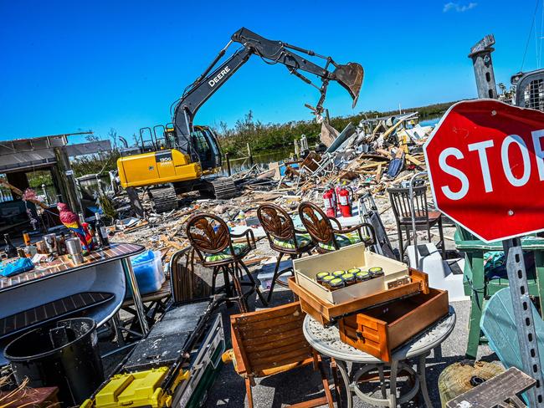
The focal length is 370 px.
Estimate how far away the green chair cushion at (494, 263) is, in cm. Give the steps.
Edges: (494, 251), (494, 270)
Actual span ≈ 17.4 cm
Apparent span = 270 - 251 = 19 px
Depth = focal length · actual span / apparent span = 370 · 17.4 / 19 = 338.8 cm
